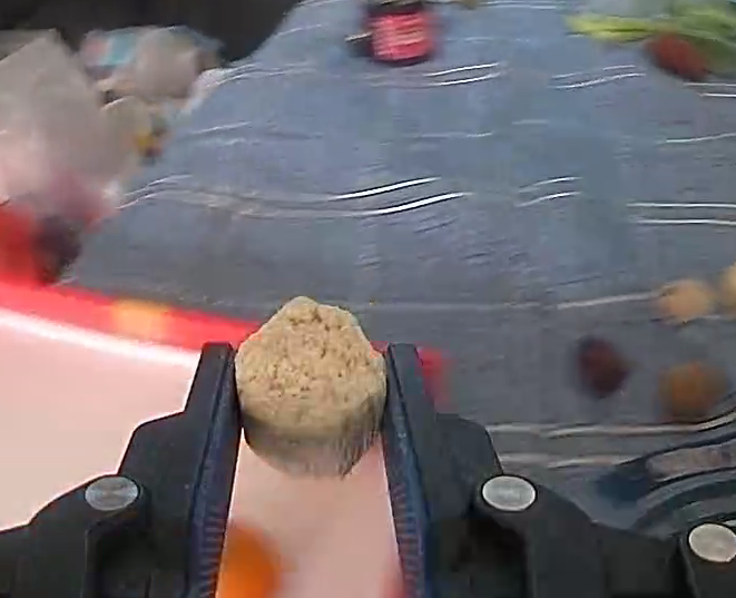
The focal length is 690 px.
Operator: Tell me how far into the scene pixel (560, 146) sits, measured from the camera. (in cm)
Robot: I'd say 40.4 cm.
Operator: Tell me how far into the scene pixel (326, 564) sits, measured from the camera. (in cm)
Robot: I'd say 22.3 cm.
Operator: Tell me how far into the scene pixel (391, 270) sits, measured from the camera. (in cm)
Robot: I'd say 33.9 cm.
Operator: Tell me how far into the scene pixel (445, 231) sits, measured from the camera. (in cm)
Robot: I'd say 35.6 cm.
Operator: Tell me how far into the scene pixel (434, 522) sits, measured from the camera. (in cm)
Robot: I'd say 8.2 cm.
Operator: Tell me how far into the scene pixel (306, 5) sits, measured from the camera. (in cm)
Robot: I'd say 60.0 cm.
